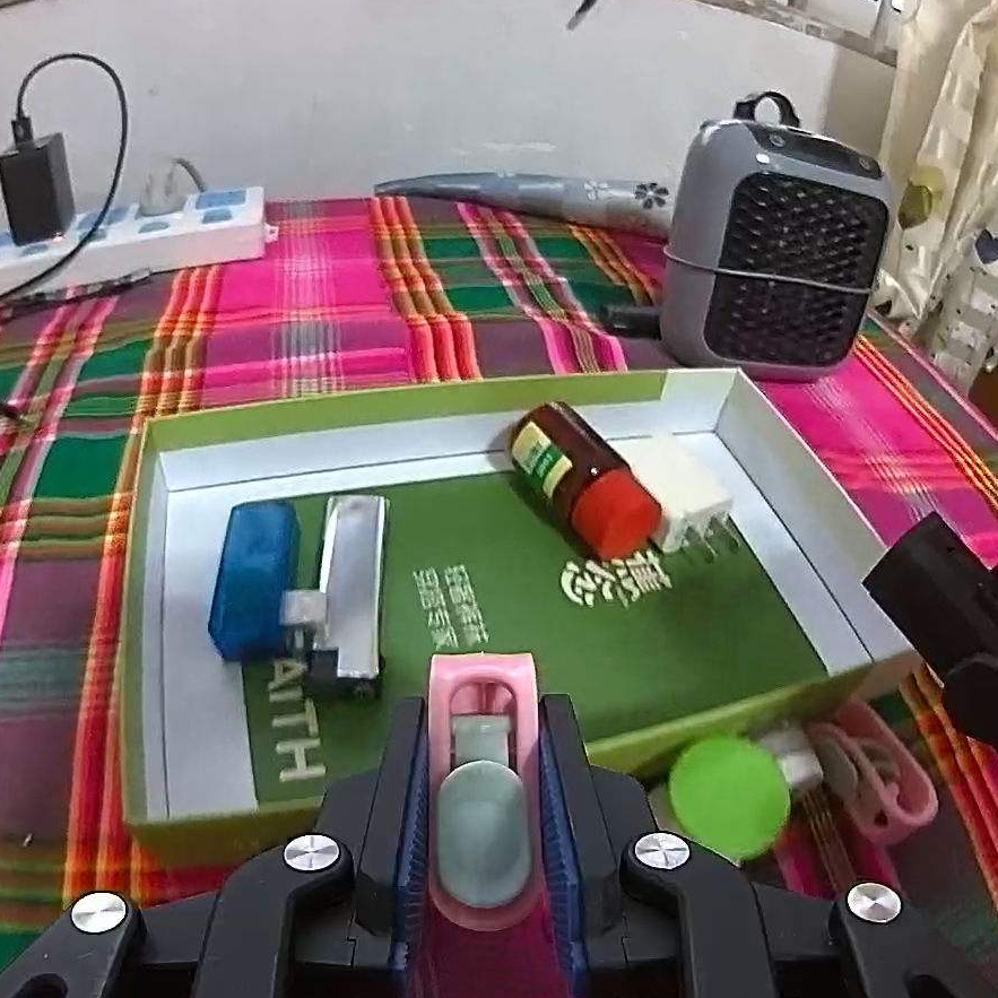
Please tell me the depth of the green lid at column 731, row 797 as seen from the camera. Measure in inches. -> About 6.0in.
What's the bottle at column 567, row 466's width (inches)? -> About 1.2in.
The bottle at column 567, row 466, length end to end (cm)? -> About 6.2cm.
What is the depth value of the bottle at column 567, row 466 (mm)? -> About 232mm.
